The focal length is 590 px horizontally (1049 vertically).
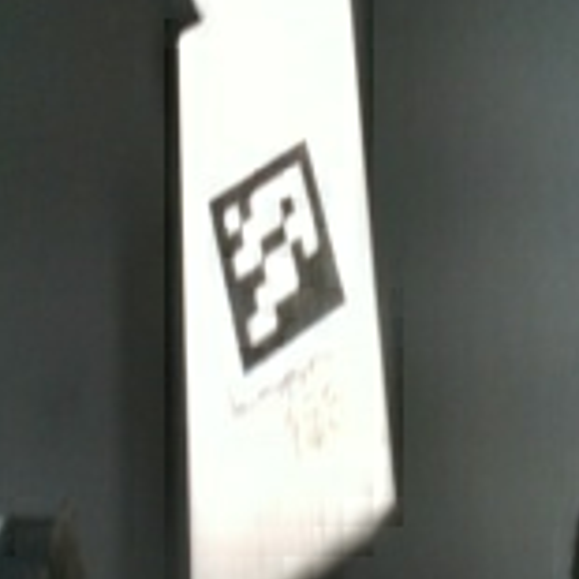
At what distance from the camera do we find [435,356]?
13.9 cm

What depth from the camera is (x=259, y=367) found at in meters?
0.103

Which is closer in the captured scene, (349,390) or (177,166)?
(349,390)

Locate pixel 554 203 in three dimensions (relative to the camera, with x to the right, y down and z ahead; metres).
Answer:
(0.066, -0.012, 0.146)

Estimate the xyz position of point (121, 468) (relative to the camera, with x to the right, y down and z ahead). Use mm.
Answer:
(-38, 23, 135)

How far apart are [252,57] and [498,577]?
82 mm

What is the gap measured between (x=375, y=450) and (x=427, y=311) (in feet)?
0.156

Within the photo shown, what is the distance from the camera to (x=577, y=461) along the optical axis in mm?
135

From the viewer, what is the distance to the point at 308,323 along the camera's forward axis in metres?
0.104

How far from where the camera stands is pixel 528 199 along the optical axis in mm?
146

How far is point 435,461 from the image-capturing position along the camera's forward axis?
0.135 metres

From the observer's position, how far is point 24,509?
134mm

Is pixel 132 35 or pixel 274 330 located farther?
pixel 132 35

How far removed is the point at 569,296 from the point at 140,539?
105 mm

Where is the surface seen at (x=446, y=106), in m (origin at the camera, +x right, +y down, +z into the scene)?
(0.040, -0.026, 0.151)

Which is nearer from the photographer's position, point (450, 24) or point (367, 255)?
point (367, 255)

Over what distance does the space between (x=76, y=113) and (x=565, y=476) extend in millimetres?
128

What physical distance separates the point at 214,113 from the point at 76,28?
63 millimetres

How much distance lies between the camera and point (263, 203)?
108 millimetres

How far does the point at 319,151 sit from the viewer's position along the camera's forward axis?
0.110 m

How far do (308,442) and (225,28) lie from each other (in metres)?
0.049
